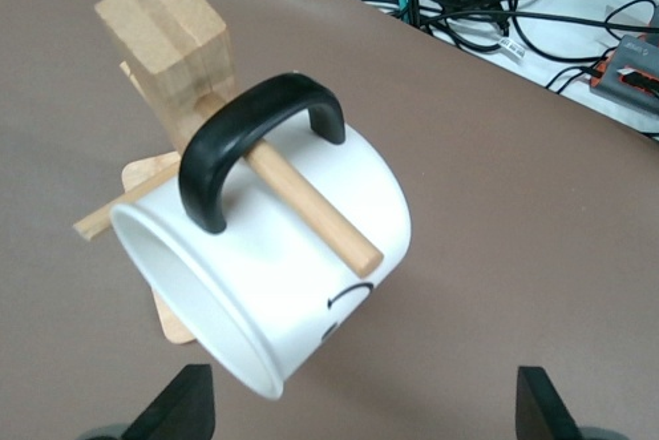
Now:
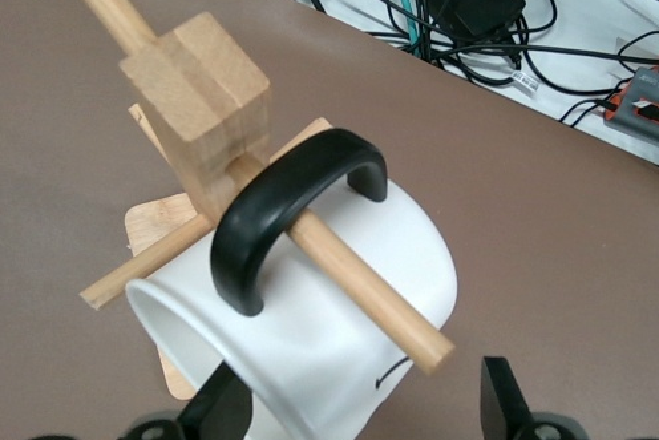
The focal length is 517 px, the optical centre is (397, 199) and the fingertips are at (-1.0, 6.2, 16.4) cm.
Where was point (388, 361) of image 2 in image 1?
[341, 284]
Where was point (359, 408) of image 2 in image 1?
[313, 326]
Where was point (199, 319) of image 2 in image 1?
[170, 235]
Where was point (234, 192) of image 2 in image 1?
[200, 124]
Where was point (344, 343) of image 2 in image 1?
[300, 265]
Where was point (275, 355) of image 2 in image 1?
[237, 271]
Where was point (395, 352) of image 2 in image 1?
[347, 276]
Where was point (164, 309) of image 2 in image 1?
[141, 229]
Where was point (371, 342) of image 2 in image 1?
[325, 265]
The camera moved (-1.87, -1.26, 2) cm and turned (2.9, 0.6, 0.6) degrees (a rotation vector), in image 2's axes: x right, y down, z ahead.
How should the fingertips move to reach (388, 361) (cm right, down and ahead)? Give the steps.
Same point in image 1: (341, 284)
Lens distortion: small
Without the rotation = (341, 284) rotated by (-2.9, -0.6, -0.6) degrees = (336, 312)
Parallax in x = 336 - 388 = -52 px
Pixels from centre = 336 - 397 = -61 px
Depth = (focal length * move right - pixels from centre * move ahead) / parallax = (517 * (-1.87) - (-61) * 2) / (-52) = (-966.79 - (-122)) / (-52) = -844.79 / (-52) = 16.2 cm
Right of the camera = (x - centre x) * depth / focal length = (388 - 397) * 16.2 / 517 = -0.3 cm
Down from the camera = (y - centre y) * depth / focal length = (361 - 199) * 16.2 / 517 = 5.1 cm
From the fingertips = (right, down, depth) - fingertips = (-0.3, 5.1, 16.2) - (-1.0, 6.2, 16.4) = (0.7, -1.1, -0.2) cm
Between the fingers? maybe
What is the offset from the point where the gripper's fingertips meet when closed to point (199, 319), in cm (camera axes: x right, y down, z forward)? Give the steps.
Same point in image 1: (170, 235)
Lens distortion: small
Without the rotation = (170, 235) rotated by (-2.9, -0.6, -0.6) degrees = (163, 264)
Parallax in y = 264 - 319 = -55 px
Pixels from centre = 264 - 199 = 65 px
Depth = (focal length * move down - pixels from centre * move ahead) / parallax = (517 * (-1.26) - 65 * 2) / (-55) = (-651.42 - 130) / (-55) = -781.42 / (-55) = 14.2 cm
Right of the camera = (x - centre x) * depth / focal length = (199 - 397) * 14.2 / 517 = -5.4 cm
Down from the camera = (y - centre y) * depth / focal length = (319 - 199) * 14.2 / 517 = 3.3 cm
From the fingertips = (right, down, depth) - fingertips = (-5.4, 3.3, 14.2) - (-1.0, 6.2, 16.4) = (-4.4, -2.9, -2.2) cm
Between the fingers? no
